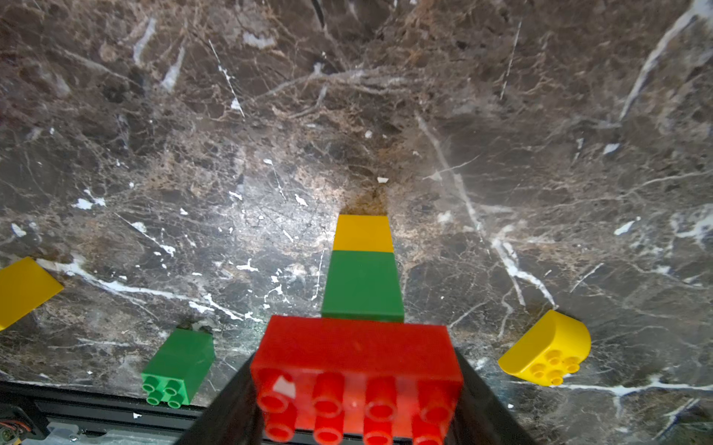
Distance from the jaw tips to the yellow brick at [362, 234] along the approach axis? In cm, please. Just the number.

6.0

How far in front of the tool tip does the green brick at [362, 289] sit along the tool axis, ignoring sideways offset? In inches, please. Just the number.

0.7

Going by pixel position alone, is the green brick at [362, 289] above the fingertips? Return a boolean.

true

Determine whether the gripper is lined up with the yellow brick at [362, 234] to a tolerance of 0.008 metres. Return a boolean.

false

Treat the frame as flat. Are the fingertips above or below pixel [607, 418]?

above

